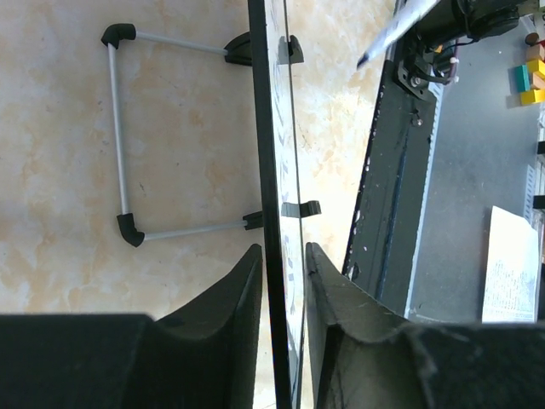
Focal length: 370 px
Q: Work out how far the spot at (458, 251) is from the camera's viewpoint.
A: about 54.5 cm
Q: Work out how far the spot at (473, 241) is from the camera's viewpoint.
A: about 57.3 cm
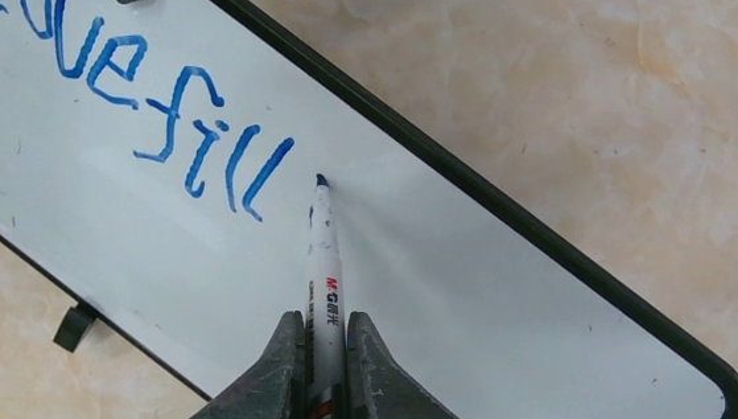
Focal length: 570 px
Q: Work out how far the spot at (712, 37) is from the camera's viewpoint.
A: about 36.2 cm
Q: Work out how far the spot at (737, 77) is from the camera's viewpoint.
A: about 36.2 cm
